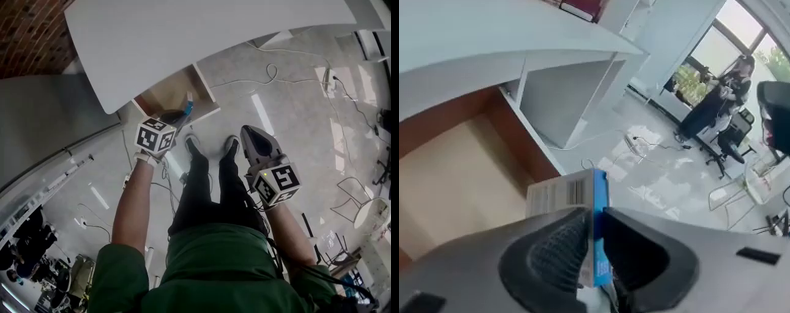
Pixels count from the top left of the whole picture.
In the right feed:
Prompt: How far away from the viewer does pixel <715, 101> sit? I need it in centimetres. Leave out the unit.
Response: 147.1

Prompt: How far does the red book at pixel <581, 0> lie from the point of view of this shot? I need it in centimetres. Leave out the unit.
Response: 45.9

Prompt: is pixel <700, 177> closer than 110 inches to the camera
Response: Yep

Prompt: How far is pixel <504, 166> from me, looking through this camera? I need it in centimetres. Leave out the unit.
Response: 28.9

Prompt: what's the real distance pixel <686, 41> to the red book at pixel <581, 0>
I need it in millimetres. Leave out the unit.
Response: 2086

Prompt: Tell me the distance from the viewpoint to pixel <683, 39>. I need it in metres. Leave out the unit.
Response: 1.627

